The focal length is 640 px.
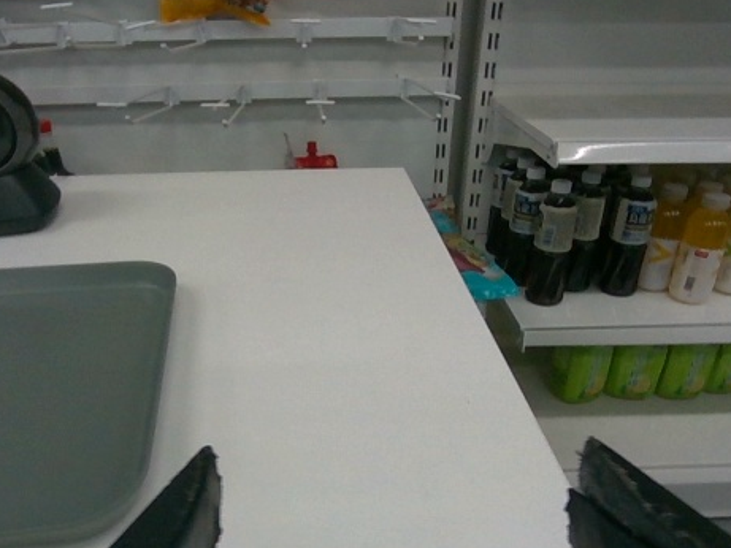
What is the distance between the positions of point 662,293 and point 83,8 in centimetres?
113.0

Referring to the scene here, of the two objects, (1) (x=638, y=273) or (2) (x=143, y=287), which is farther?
(1) (x=638, y=273)

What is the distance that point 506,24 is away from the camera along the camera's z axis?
1190 millimetres

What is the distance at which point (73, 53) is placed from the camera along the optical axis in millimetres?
1117

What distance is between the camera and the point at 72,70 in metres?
1.129

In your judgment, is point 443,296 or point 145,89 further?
point 145,89

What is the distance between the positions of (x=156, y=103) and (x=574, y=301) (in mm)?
840

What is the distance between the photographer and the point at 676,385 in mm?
1299

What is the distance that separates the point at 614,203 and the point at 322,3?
0.609 meters

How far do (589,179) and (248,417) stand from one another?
0.916m

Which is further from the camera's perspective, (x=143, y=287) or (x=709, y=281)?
(x=709, y=281)

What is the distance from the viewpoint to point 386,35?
1.153 metres

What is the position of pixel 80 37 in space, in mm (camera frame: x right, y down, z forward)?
(-491, -408, 1092)

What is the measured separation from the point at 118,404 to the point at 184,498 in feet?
0.951

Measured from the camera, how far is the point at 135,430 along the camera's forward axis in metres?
0.327

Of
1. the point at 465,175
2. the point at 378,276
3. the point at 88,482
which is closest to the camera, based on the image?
the point at 88,482

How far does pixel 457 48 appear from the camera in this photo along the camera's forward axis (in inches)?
47.30

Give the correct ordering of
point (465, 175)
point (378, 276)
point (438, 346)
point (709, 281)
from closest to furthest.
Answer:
point (438, 346) → point (378, 276) → point (709, 281) → point (465, 175)

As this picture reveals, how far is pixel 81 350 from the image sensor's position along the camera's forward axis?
0.393 m

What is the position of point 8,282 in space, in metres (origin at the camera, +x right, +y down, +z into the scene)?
(-0.265, 0.006, 0.457)

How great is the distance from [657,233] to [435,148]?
43.5cm

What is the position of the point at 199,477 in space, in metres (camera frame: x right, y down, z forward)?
(-0.024, 0.029, 0.087)

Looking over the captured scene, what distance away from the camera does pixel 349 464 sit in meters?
0.314
